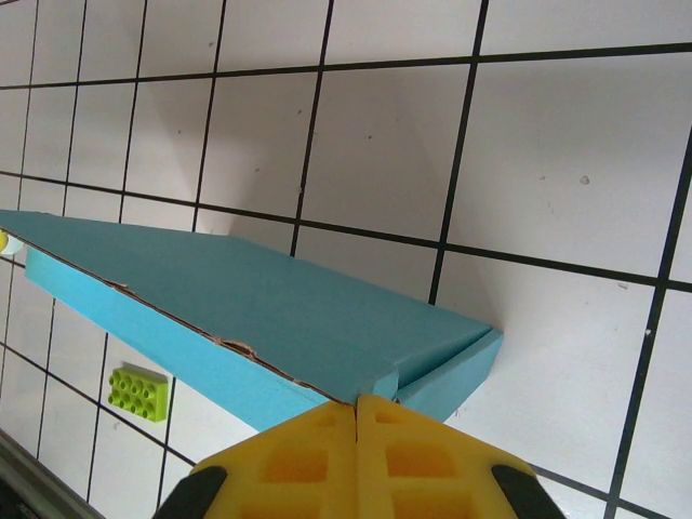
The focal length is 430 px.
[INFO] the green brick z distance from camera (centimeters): 34.9
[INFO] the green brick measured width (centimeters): 3.7
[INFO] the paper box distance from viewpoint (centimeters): 14.2
